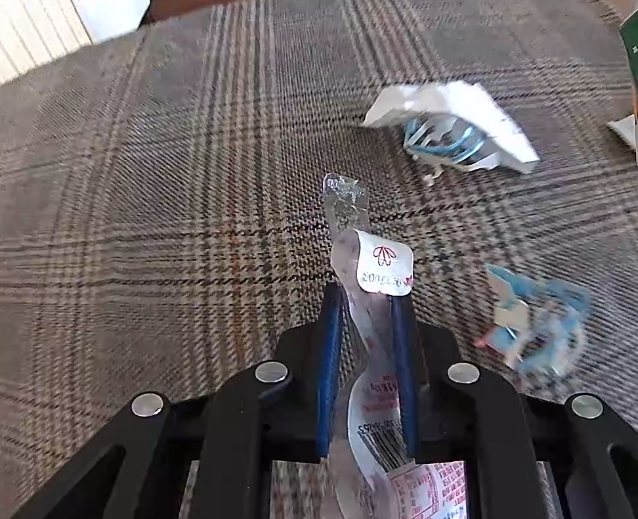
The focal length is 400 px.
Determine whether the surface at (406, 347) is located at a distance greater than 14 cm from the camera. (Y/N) N
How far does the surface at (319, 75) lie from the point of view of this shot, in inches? 10.6 in
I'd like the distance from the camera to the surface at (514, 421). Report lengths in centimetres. 6.3 cm
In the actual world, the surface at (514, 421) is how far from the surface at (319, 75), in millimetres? 265 mm
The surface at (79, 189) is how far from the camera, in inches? 10.0 in
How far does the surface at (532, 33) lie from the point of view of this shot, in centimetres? 26.9 cm
